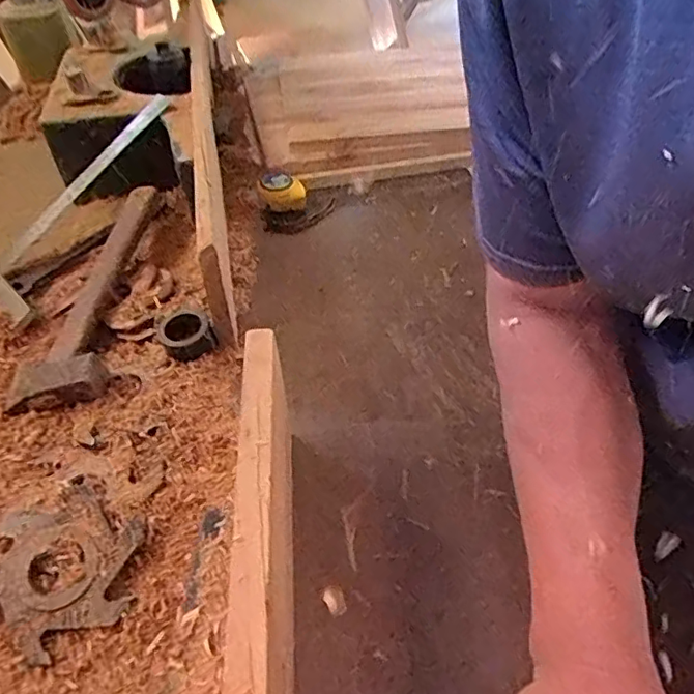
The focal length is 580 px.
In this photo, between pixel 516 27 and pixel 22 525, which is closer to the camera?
pixel 516 27

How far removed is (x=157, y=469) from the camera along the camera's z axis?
459mm

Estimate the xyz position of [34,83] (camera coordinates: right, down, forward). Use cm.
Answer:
(-47.5, -40.1, 87.8)

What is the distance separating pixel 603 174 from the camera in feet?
0.85

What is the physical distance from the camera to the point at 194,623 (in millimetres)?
270

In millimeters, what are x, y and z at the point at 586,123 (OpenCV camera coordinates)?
(104, -97, 252)

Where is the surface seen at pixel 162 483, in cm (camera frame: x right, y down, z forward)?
(-14.5, 10.7, 45.2)

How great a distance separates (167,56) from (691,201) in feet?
2.19

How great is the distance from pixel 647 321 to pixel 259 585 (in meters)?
0.23

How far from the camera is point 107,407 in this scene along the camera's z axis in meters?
0.50

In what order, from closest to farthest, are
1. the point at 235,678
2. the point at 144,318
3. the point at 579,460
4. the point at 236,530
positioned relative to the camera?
1. the point at 235,678
2. the point at 236,530
3. the point at 579,460
4. the point at 144,318

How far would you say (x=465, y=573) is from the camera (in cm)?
40.1

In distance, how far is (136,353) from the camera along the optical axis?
1.785ft

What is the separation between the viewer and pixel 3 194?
2.513 feet

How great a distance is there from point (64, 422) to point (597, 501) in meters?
0.42

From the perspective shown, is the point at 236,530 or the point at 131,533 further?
the point at 131,533

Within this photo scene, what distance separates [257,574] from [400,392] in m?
0.27

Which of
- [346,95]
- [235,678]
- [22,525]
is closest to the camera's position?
[235,678]

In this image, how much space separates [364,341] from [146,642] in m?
0.31

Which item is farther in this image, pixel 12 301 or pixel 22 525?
pixel 12 301

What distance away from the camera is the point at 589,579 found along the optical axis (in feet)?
1.07

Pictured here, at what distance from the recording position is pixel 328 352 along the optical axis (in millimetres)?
558

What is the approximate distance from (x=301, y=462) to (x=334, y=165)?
434 mm
